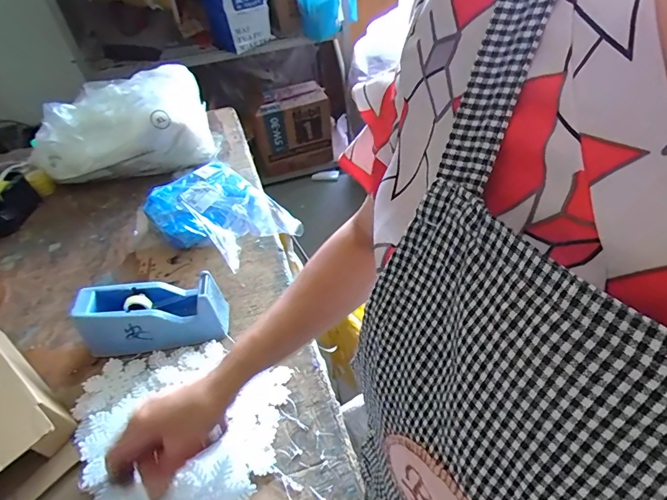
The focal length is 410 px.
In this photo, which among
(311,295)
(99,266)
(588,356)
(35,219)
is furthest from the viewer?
(35,219)

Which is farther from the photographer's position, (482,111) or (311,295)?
(311,295)

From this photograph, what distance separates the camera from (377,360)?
0.212 m

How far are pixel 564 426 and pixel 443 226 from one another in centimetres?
8.8

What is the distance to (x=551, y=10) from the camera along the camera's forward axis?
15.7cm

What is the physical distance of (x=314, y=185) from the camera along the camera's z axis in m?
2.229

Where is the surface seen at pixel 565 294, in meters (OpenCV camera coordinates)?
(0.074, 0.014, 0.131)

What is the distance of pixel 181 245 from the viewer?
0.787m

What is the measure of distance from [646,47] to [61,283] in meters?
0.898

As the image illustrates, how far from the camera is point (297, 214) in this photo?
208.0 cm

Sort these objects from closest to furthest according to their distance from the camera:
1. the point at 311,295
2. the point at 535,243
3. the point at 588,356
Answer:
1. the point at 588,356
2. the point at 535,243
3. the point at 311,295

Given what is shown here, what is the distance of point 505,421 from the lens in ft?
0.468

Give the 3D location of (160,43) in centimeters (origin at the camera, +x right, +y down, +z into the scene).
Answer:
(-74.1, -88.4, 176.0)

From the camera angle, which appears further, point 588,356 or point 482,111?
point 482,111

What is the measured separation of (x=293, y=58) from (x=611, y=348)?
8.129ft

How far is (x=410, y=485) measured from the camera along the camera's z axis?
0.204 metres

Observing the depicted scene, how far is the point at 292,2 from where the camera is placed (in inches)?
68.61

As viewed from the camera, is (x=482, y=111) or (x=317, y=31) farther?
(x=317, y=31)

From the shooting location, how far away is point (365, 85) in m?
0.284

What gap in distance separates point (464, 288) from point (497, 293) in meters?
0.016

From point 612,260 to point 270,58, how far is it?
2.571 m

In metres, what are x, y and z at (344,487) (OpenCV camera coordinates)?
(0.013, 0.283, 0.490)

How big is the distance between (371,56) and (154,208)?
1271mm
